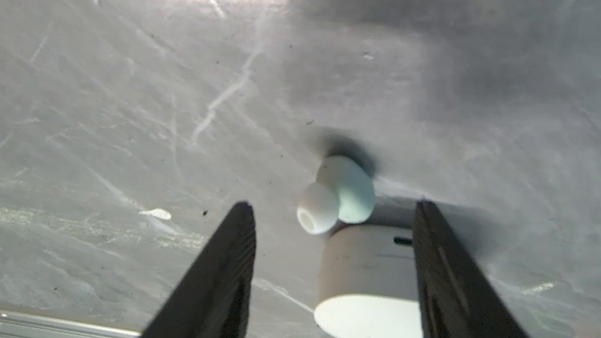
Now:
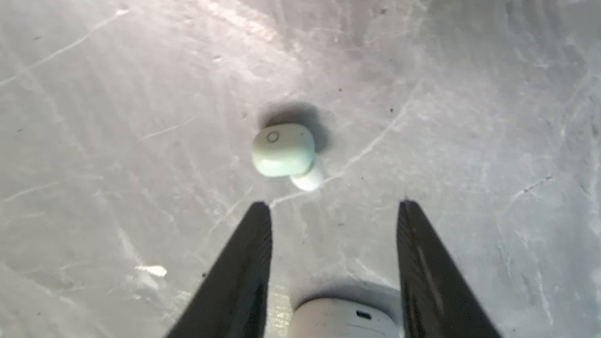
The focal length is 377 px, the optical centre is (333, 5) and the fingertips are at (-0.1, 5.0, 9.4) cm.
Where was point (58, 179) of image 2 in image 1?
[14, 132]
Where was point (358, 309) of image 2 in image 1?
[397, 234]
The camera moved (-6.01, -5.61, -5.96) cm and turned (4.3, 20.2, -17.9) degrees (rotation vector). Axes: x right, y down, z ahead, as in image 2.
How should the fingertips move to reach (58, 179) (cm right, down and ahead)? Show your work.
Same point in image 1: (14, 132)
Lens distortion: small
Corrected for the turn = (14, 132) rotated by (-4.3, -20.2, 17.9) degrees = (-402, 49)
Parallax in x = -402 - 58 = -460 px
Pixels from centre = -402 - 333 = -735 px
Depth = (focal length * move right - pixels from centre * move ahead) / parallax = (377 * (-6.01) - (-735) * (-5.96)) / (-460) = (-2265.77 - 4380.6) / (-460) = -6646.37 / (-460) = 14.4 cm
Right of the camera ~ -10.5 cm
Down from the camera ~ 6.3 cm
From the fingertips = (right, down, depth) - fingertips = (-10.5, 6.3, 14.4) - (-0.1, 5.0, 9.4) = (-10.4, 1.3, 5.0) cm
Would closing now pinch that exact spot? no
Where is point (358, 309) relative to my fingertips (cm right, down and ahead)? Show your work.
Same point in image 1: (397, 234)
Lens distortion: small
Corrected for the turn = (397, 234) rotated by (-4.3, -20.2, 17.9) degrees = (179, 272)
Parallax in x = 179 - 358 = -179 px
Pixels from centre = 179 - 333 = -154 px
Depth = (focal length * move right - pixels from centre * move ahead) / parallax = (377 * (-6.01) - (-154) * (-5.96)) / (-179) = (-2265.77 - 917.84) / (-179) = -3183.61 / (-179) = 17.8 cm
Right of the camera ~ 1.2 cm
Down from the camera ~ 13.4 cm
From the fingertips = (right, down, depth) - fingertips = (1.2, 13.4, 17.8) - (-0.1, 5.0, 9.4) = (1.3, 8.4, 8.4) cm
Would closing now pinch that exact spot? no
